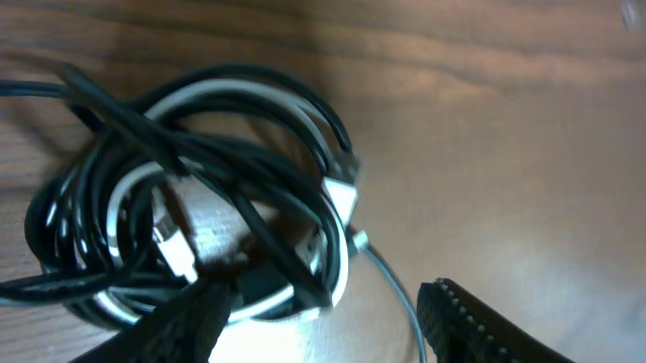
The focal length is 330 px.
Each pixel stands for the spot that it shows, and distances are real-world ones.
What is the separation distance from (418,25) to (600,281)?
0.249 metres

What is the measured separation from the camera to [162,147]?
92mm

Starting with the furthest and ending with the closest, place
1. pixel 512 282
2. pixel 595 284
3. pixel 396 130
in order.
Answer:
pixel 595 284
pixel 512 282
pixel 396 130

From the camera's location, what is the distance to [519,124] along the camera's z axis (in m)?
0.193

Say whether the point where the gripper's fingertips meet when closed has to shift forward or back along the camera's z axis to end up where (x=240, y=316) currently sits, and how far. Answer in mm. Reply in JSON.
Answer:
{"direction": "forward", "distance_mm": 37}

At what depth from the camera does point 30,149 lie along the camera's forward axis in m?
0.116

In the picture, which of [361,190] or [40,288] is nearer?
[40,288]

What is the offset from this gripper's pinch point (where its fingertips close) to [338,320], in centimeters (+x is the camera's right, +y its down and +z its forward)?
(0.8, 4.1, 8.1)

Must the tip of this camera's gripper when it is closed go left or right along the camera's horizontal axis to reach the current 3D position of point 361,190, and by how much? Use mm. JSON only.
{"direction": "right", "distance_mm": 19}

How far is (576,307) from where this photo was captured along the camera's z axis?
25.1 cm

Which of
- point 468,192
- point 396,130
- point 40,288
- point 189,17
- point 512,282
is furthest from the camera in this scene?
point 512,282

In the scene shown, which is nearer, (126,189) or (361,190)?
(126,189)

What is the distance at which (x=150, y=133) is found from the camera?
9.2cm

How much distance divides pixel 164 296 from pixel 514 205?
0.199 metres

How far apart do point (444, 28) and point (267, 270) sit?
145 millimetres

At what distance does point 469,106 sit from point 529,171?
0.065 meters

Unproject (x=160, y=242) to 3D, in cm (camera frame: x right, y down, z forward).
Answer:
(-5.9, 2.2, 11.8)

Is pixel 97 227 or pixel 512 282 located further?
pixel 512 282

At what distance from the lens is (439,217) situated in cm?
18.6

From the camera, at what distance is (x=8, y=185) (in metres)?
0.116

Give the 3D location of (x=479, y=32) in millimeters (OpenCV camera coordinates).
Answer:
(81, -79, 171)

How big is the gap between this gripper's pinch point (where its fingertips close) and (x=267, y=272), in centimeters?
5.4

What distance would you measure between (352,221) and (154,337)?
0.115 m

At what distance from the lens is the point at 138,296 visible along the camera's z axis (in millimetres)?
121

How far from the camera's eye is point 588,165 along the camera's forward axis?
0.728 feet

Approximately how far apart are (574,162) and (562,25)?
0.088 m

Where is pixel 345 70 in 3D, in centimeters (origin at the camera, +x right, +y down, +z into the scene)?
(0.9, -5.1, 15.0)
